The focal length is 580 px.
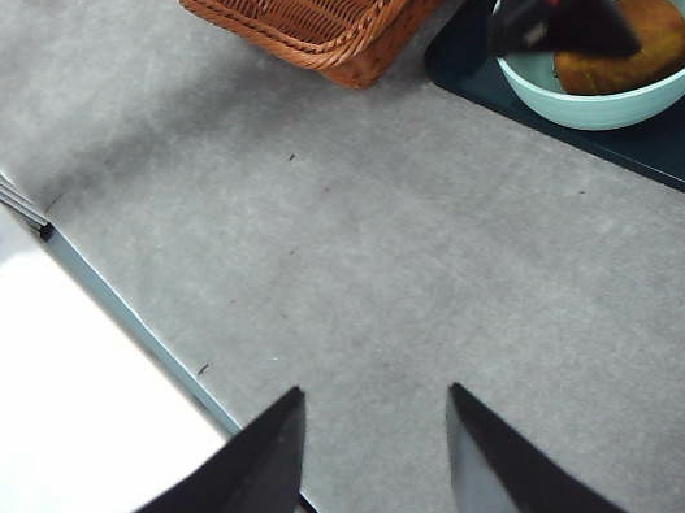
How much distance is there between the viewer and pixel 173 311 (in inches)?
15.64

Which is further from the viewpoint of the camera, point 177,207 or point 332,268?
point 177,207

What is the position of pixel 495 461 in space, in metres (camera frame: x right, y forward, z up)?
(0.023, 0.087, -0.031)

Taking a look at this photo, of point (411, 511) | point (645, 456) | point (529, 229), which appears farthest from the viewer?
point (529, 229)

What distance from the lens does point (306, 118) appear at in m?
0.431

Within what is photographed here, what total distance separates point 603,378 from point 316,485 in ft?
0.515

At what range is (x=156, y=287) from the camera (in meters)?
0.412

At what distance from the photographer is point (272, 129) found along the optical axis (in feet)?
1.439

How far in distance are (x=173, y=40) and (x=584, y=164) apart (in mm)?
374

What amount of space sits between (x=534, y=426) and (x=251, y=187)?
24.8cm

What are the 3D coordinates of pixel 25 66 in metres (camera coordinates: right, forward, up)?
(-0.312, 0.600, 0.187)

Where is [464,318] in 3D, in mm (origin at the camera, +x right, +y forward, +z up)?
(67, 319, -34)

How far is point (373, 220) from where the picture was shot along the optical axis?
36.9cm

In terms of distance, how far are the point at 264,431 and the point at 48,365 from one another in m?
0.369

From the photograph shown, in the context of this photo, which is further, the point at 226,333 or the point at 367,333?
the point at 226,333

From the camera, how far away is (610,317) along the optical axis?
292mm

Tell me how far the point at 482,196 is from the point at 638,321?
0.368 feet

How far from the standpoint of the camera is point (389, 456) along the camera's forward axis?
0.303 meters

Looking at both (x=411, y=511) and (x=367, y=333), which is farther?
(x=367, y=333)

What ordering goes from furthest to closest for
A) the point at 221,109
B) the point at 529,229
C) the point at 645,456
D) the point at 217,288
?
the point at 221,109, the point at 217,288, the point at 529,229, the point at 645,456

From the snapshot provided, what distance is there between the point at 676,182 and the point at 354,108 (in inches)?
8.41

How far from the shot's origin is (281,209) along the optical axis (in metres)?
0.401

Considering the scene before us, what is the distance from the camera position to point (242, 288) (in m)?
0.384
